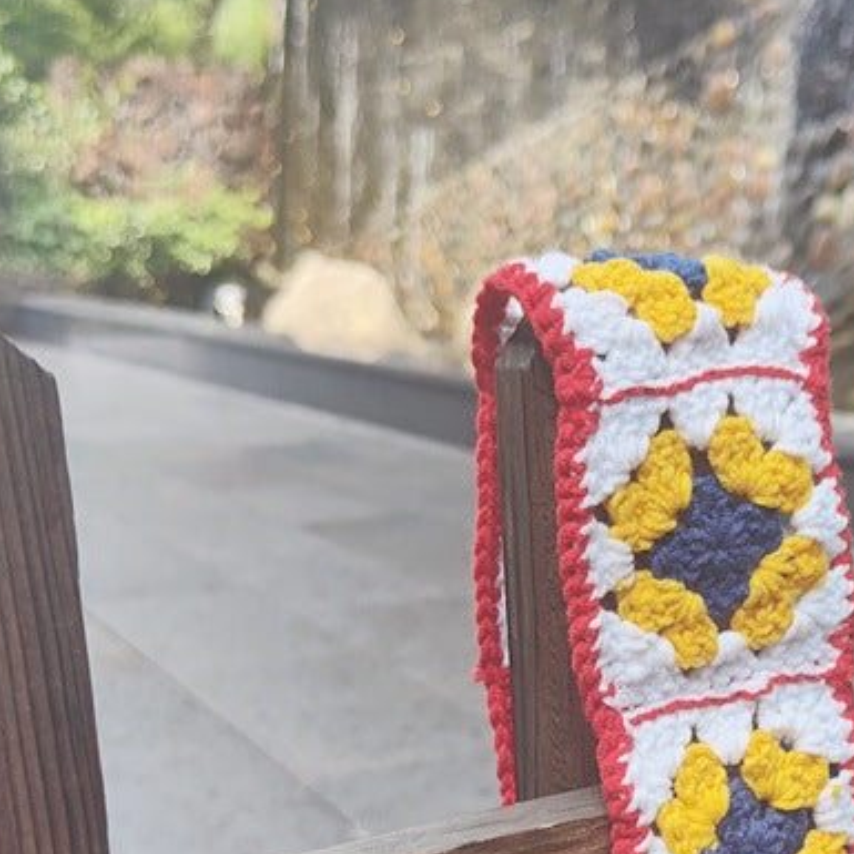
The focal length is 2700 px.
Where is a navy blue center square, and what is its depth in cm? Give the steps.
Pixel: (717, 546)
Opposite edges: (704, 604), (735, 497)
Span in the image = √((735 − 704)² + (604 − 497)²) = 111 px
Actual span ≈ 2.9 cm
Depth = focal length × actual span ÷ span in the image = 2700 × 2.9 ÷ 111 = 70.5 cm
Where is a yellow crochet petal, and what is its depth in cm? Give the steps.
Pixel: (653, 493)
Opposite edges: (628, 544), (682, 435)
Span in the image = √((682 − 628)² + (544 − 435)²) = 122 px
Actual span ≈ 3.1 cm
Depth = focal length × actual span ÷ span in the image = 2700 × 3.1 ÷ 122 = 68.6 cm
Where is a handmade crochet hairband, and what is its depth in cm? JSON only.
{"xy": [708, 730], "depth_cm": 71.2}
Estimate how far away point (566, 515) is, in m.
0.679
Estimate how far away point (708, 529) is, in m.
0.701
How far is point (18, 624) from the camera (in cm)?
63.8
